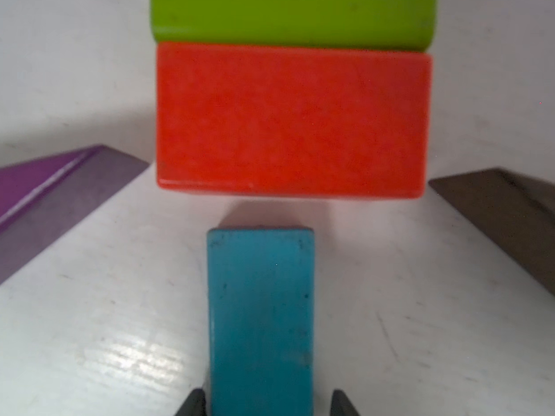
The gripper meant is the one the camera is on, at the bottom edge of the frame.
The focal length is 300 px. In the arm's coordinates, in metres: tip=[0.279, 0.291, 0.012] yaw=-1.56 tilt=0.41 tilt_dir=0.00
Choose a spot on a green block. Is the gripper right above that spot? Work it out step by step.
Green block: at (343, 10)
Going straight down, the gripper lands at: (262, 408)
Offset right in the image ≈ 0.017 m
Offset up in the image ≈ 0.098 m
Image right, in the arm's axes = (cos(yaw), sin(yaw)) = (cos(-1.56), sin(-1.56)) = (0.011, -1.000)
Image up, in the arm's axes = (-sin(yaw), cos(yaw)) = (1.000, 0.011)
Move = offset right × image right + offset up × image up = 0.017 × (0.011, -1.000) + 0.098 × (1.000, 0.011) = (0.098, -0.016) m
New position = tip + move = (0.279, 0.291) + (0.098, -0.016) = (0.377, 0.275) m
Distance to move = √(0.098² + (-0.016)²) = 0.099 m
Lined up (within 0.02 m)? 0.099 ≥ 0.02, so no
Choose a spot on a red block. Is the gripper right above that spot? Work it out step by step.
Red block: at (281, 121)
Going straight down, the gripper lands at: (262, 408)
Offset right in the image ≈ 0.004 m
Offset up in the image ≈ 0.076 m
Image right, in the arm's axes = (cos(yaw), sin(yaw)) = (cos(-1.56), sin(-1.56)) = (0.011, -1.000)
Image up, in the arm's axes = (-sin(yaw), cos(yaw)) = (1.000, 0.011)
Move = offset right × image right + offset up × image up = 0.004 × (0.011, -1.000) + 0.076 × (1.000, 0.011) = (0.076, -0.003) m
New position = tip + move = (0.279, 0.291) + (0.076, -0.003) = (0.355, 0.288) m
Distance to move = √(0.076² + (-0.003)²) = 0.076 m
Lined up (within 0.02 m)? 0.076 ≥ 0.02, so no
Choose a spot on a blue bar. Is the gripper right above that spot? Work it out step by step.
Blue bar: at (260, 262)
Going straight down, the gripper lands at: (262, 408)
Offset right in the image ≈ -0.001 m
Offset up in the image ≈ 0.045 m
Image right, in the arm's axes = (cos(yaw), sin(yaw)) = (cos(-1.56), sin(-1.56)) = (0.011, -1.000)
Image up, in the arm's axes = (-sin(yaw), cos(yaw)) = (1.000, 0.011)
Move = offset right × image right + offset up × image up = -0.001 × (0.011, -1.000) + 0.045 × (1.000, 0.011) = (0.045, 0.001) m
New position = tip + move = (0.279, 0.291) + (0.045, 0.001) = (0.324, 0.292) m
Distance to move = √(0.045² + 0.001²) = 0.045 m
Lined up (within 0.02 m)? 0.045 ≥ 0.02, so no
